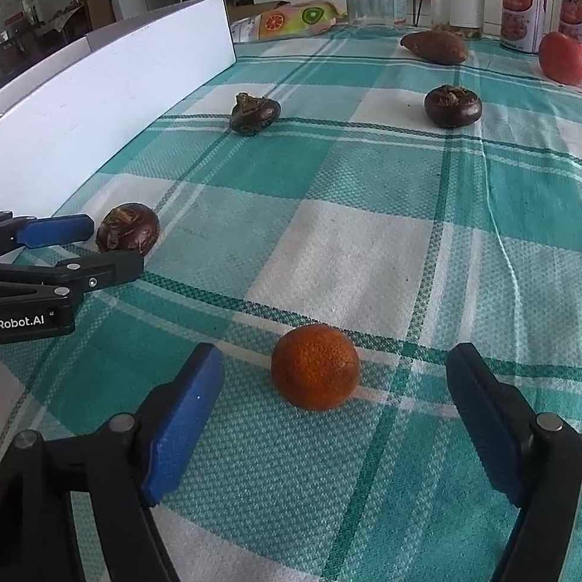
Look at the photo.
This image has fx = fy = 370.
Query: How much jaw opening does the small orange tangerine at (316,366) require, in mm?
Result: 31
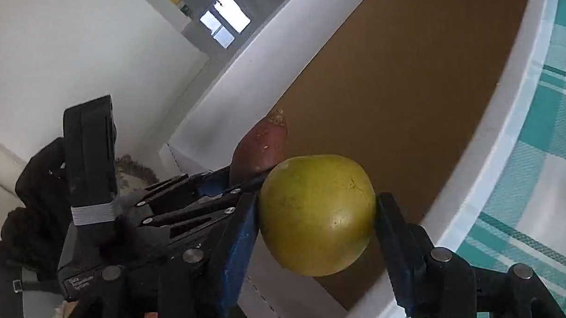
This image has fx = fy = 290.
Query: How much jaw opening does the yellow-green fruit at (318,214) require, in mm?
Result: 45
